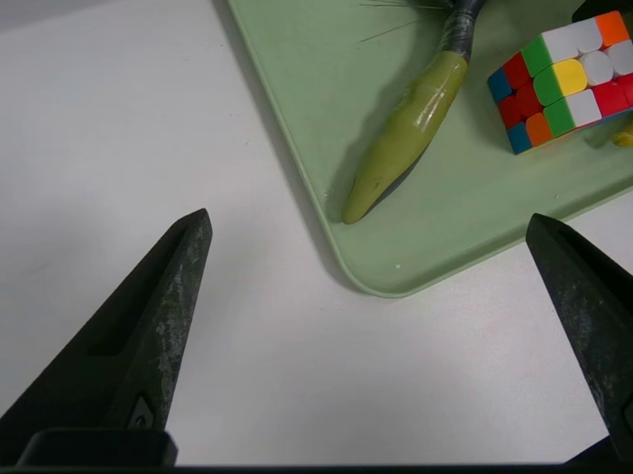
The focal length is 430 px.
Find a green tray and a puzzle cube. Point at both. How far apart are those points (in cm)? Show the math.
Green tray: pixel (451, 218), depth ≈ 26.6 cm
Puzzle cube: pixel (571, 83), depth ≈ 22.4 cm
Gap across the image ≈ 8.8 cm
Depth gap = 26.6 − 22.4 = 4.2 cm
Distance = √(gap across the image² + depth gap²) = √(8.8² + 4.2²) = 9.8 cm
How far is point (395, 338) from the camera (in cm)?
25.5
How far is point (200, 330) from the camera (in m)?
0.24
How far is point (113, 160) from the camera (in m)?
0.23
